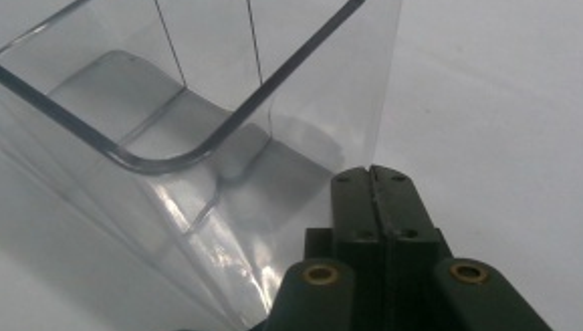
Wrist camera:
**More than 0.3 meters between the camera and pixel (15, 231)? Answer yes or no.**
No

